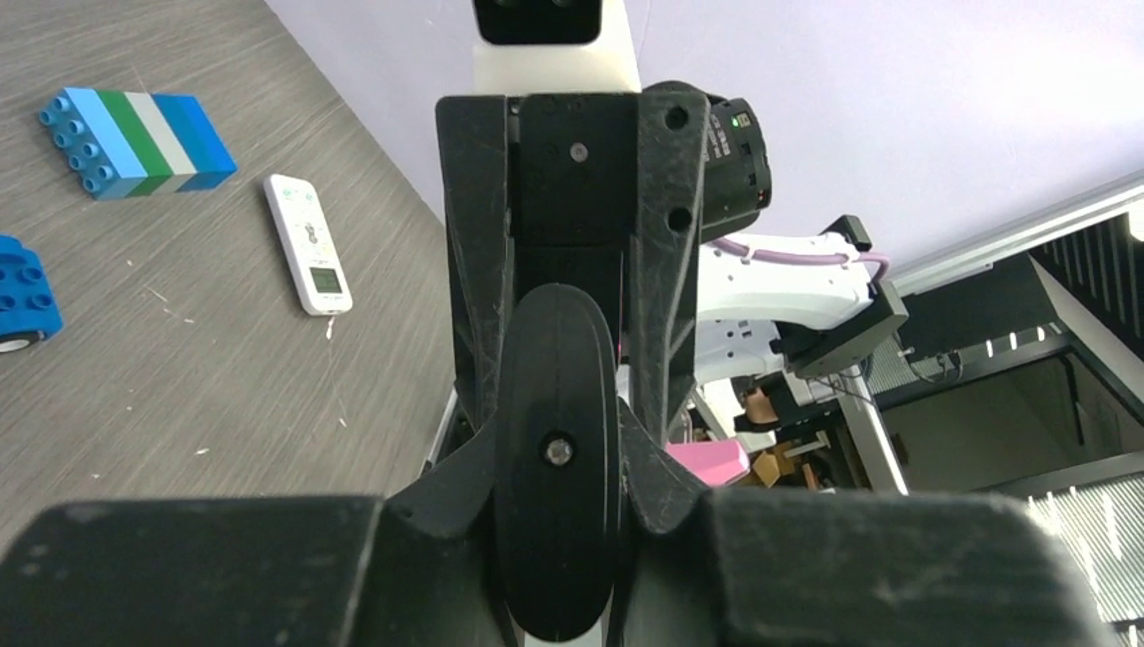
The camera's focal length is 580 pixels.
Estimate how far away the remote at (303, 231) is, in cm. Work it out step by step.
Real size ≈ 13.5 cm
Edge pixels: (285, 177), (331, 315)
Size in the image = √((331 − 285)² + (315 − 177)²) = 145 px
Depth = focal length × real size / size in the image = 580 × 13.5 / 145 = 54.0 cm
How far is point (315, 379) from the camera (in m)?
0.492
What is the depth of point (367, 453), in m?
0.511
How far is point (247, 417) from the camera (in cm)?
42.5
